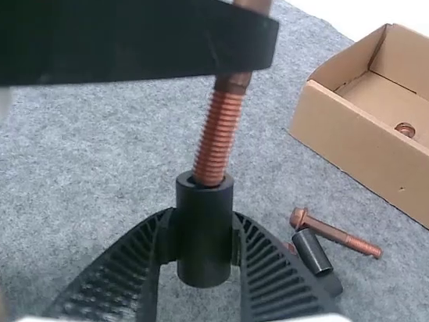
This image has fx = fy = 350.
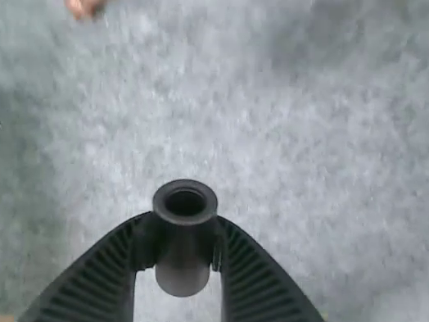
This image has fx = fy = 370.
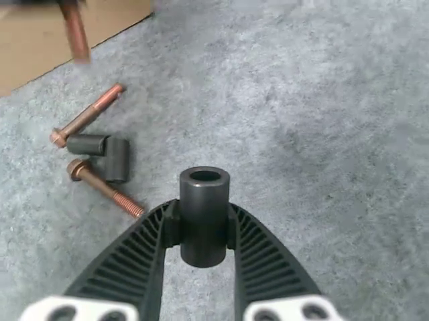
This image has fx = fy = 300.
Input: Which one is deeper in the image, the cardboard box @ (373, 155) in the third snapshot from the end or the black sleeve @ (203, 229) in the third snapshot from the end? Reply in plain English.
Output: Of the black sleeve @ (203, 229) in the third snapshot from the end and the cardboard box @ (373, 155) in the third snapshot from the end, the one with the larger depth is the cardboard box.
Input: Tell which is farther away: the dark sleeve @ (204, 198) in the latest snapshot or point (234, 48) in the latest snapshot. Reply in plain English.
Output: Comparing how far the dark sleeve @ (204, 198) in the latest snapshot and point (234, 48) in the latest snapshot are from the camera, the farther is point (234, 48) in the latest snapshot.
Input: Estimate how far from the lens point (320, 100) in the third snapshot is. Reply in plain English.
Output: The z-distance from the camera to point (320, 100) in the third snapshot is 8.6 inches.
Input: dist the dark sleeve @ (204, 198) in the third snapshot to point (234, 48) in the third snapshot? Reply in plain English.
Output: The vector from the dark sleeve @ (204, 198) in the third snapshot to point (234, 48) in the third snapshot has a length of 6.8 inches.
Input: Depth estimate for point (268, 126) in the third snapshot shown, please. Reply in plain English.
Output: Looking through the camera, point (268, 126) in the third snapshot shown is about 8.8 inches away.
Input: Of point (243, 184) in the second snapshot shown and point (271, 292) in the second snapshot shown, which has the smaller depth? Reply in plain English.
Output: Between point (243, 184) in the second snapshot shown and point (271, 292) in the second snapshot shown, the one more in the foreground is point (271, 292) in the second snapshot shown.
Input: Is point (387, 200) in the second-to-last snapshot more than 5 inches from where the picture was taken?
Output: Yep
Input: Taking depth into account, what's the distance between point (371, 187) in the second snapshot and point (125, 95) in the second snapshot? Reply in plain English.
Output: Point (125, 95) in the second snapshot lies at a distance from point (371, 187) in the second snapshot of about 6.2 inches.
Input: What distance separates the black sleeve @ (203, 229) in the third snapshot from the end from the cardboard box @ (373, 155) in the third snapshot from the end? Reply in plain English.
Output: A string stretched from the black sleeve @ (203, 229) in the third snapshot from the end to the cardboard box @ (373, 155) in the third snapshot from the end would measure 9.3 inches.
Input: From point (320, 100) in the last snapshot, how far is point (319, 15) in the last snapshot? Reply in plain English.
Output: From point (320, 100) in the last snapshot to point (319, 15) in the last snapshot it is 2.8 inches.
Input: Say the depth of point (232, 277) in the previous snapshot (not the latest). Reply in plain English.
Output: From the lens, point (232, 277) in the previous snapshot (not the latest) is about 3.9 inches away.
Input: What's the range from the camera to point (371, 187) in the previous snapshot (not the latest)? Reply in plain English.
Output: The range from the camera to point (371, 187) in the previous snapshot (not the latest) is 8.9 inches.
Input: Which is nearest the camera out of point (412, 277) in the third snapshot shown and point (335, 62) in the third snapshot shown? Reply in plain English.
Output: Depth-wise, of point (412, 277) in the third snapshot shown and point (335, 62) in the third snapshot shown, the nearer is point (412, 277) in the third snapshot shown.
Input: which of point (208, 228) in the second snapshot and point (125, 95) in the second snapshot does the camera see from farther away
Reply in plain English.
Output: Of point (208, 228) in the second snapshot and point (125, 95) in the second snapshot, the more distant from the viewpoint is point (125, 95) in the second snapshot.
